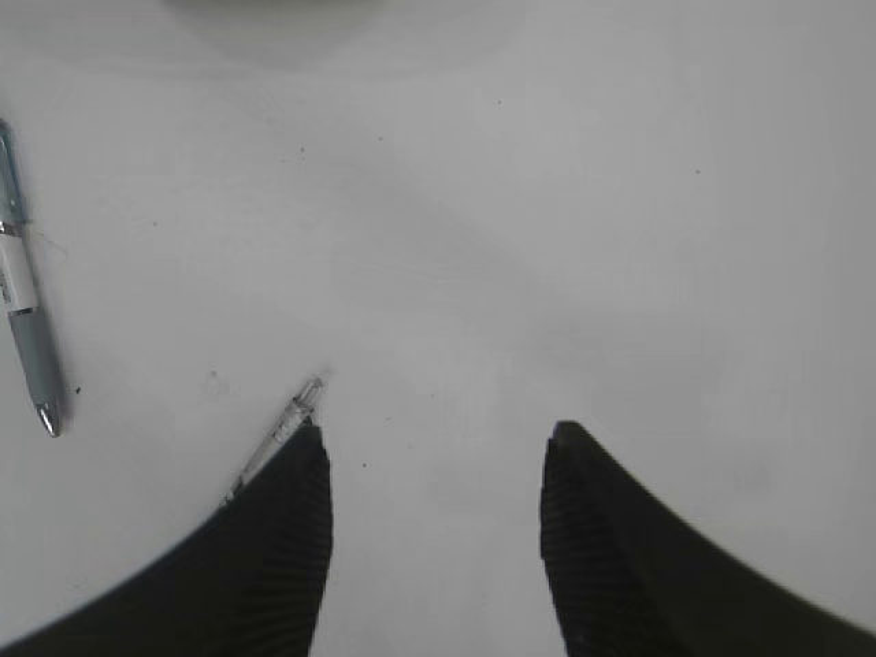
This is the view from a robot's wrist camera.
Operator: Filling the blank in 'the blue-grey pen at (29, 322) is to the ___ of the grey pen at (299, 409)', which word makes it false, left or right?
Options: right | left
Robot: right
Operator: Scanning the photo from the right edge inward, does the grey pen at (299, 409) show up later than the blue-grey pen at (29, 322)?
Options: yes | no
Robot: no
